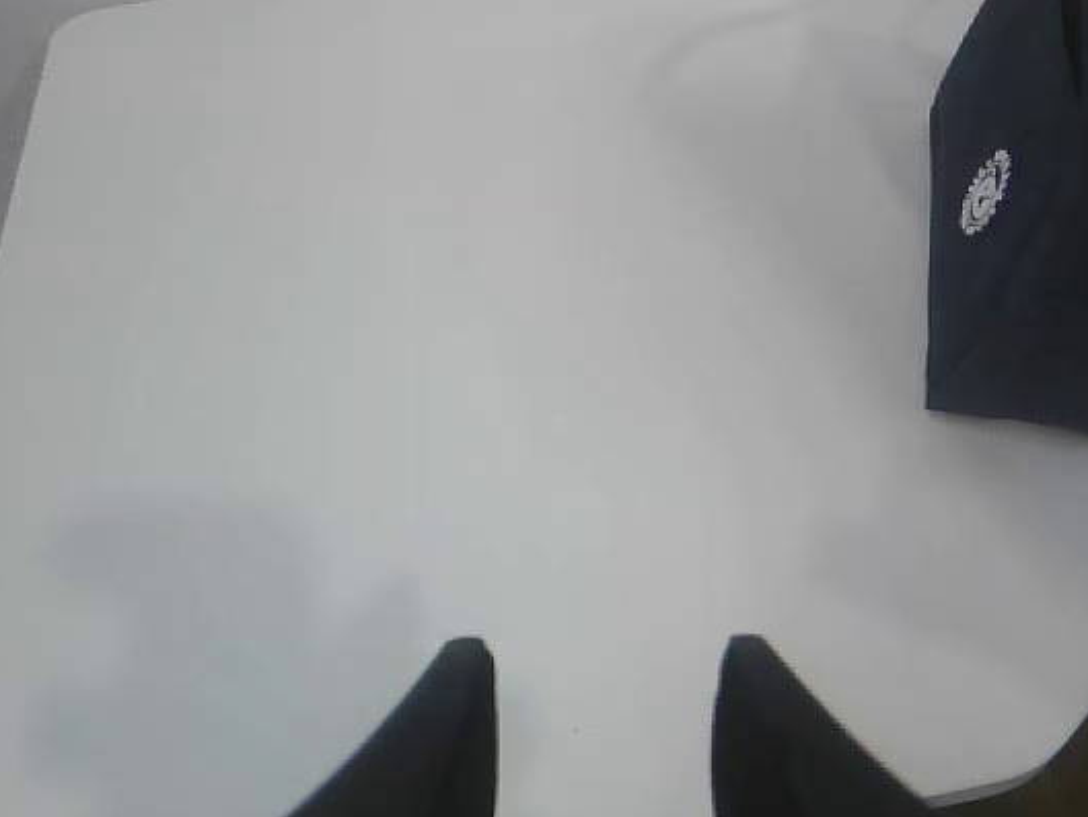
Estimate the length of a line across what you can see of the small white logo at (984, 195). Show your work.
Real size ≈ 3.7 cm
Edges: (965, 231), (1009, 152)
Apparent size = √((1009 - 965)² + (231 - 152)²) = 90 px
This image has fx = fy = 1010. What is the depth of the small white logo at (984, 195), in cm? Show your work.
Depth = focal length × real size / apparent size = 1010 × 3.7 / 90 = 41.5 cm
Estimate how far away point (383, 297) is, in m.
0.497
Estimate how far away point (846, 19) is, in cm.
62.1
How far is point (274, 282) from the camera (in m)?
0.510
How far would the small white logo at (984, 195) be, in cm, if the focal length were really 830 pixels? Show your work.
Depth = focal length × real size / apparent size = 830 × 3.7 / 90 = 34.1 cm
